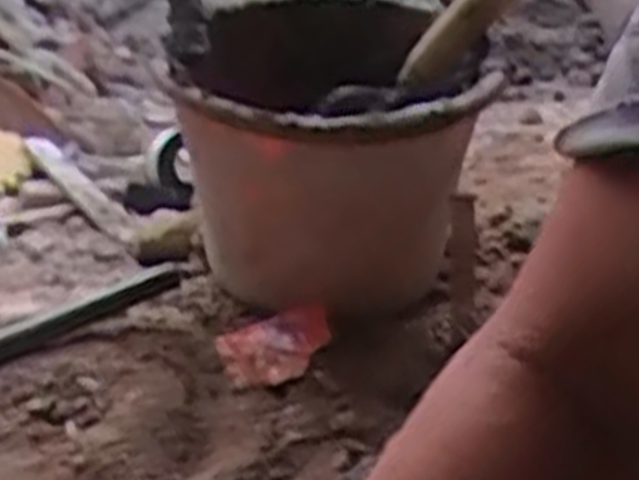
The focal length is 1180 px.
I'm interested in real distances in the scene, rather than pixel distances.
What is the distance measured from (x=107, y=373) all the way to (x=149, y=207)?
401 mm

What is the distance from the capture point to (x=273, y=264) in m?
0.840

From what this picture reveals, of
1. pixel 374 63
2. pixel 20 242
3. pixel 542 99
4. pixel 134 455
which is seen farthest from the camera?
pixel 542 99

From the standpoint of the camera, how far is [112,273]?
3.369 feet

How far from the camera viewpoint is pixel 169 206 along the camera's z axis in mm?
1169

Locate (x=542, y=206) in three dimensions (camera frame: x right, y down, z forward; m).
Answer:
(0.196, -0.029, 1.043)

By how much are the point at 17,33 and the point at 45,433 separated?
113.8cm

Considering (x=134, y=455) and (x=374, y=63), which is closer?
(x=134, y=455)

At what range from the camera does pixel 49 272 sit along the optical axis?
1052 millimetres

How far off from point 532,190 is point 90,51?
3.282ft

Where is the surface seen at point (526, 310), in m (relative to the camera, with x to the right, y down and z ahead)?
(0.054, 0.019, 0.310)

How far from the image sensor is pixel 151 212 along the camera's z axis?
1162mm

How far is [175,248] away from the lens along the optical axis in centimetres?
101.8

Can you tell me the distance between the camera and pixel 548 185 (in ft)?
3.534

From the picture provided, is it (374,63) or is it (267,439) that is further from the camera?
(374,63)

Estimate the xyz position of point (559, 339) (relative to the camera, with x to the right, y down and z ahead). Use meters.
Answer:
(0.061, 0.025, 0.302)

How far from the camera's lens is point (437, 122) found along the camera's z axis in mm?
785

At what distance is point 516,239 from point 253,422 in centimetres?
30.9

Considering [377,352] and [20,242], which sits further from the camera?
[20,242]

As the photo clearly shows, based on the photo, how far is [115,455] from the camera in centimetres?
73.8

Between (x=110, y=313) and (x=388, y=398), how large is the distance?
0.213 metres

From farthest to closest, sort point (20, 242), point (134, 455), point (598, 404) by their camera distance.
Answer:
point (20, 242)
point (134, 455)
point (598, 404)

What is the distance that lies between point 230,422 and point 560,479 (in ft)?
1.681
